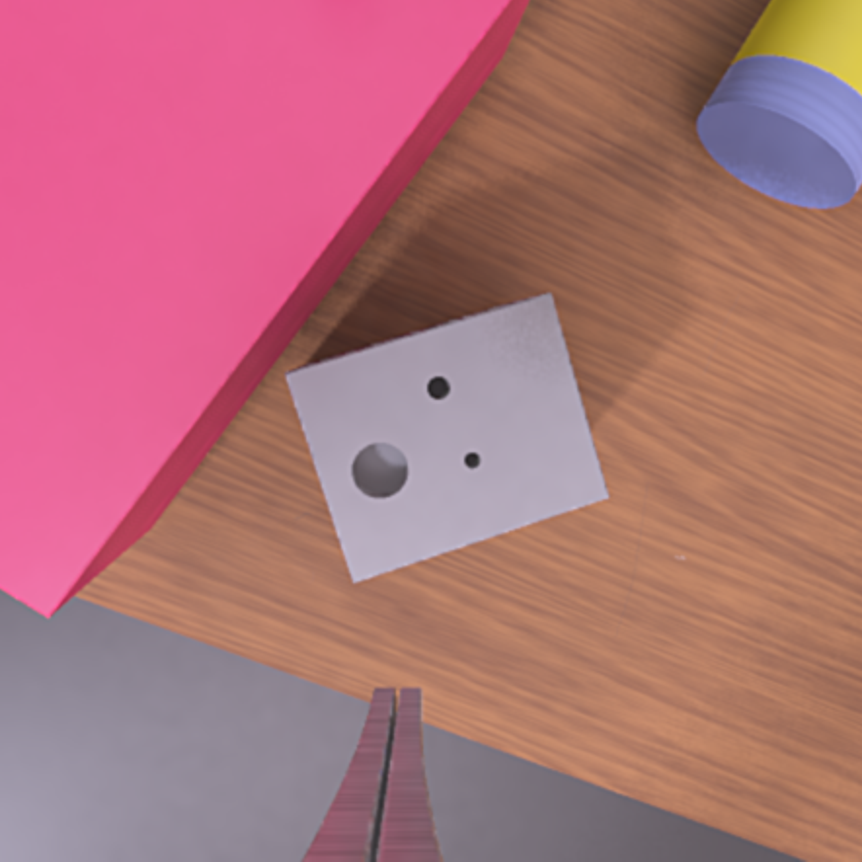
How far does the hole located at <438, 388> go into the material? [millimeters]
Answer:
8
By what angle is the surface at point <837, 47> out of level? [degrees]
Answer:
20
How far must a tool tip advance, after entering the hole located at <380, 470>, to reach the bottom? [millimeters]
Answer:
7
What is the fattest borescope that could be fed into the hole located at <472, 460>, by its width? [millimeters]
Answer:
4
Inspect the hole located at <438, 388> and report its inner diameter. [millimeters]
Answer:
6
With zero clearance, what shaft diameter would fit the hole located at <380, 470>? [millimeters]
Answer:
14
